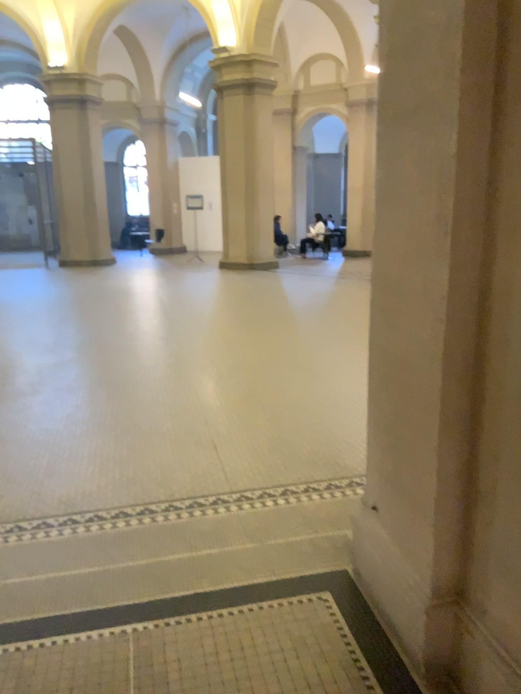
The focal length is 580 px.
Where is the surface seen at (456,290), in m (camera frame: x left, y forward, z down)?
(-0.56, 1.65, -0.14)

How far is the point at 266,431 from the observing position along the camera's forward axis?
3965 mm

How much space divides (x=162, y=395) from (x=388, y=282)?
3.06m

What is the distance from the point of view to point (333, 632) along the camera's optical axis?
209cm

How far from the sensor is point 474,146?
156 centimetres

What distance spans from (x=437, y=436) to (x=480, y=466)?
0.15 meters

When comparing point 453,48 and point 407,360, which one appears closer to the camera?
point 453,48

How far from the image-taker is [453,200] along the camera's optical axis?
62.6 inches

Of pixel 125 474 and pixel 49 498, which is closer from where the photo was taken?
pixel 49 498

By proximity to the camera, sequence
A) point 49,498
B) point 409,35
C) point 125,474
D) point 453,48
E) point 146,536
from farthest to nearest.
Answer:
1. point 125,474
2. point 49,498
3. point 146,536
4. point 409,35
5. point 453,48

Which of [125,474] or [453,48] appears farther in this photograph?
[125,474]

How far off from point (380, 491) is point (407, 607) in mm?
422

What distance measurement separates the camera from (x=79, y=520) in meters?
2.87

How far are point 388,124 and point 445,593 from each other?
1.53 m

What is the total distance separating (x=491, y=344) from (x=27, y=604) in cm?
196

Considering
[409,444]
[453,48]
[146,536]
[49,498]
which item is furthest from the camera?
[49,498]

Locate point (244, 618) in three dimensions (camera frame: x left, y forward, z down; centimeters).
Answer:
(6, 217, 104)

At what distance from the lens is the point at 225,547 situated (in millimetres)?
2641

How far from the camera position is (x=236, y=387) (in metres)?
4.87

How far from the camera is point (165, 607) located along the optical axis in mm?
2236

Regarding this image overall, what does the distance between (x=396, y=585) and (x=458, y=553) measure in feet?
0.96

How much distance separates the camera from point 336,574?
2.43m

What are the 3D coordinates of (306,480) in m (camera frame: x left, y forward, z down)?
(-0.27, 3.27, 0.79)
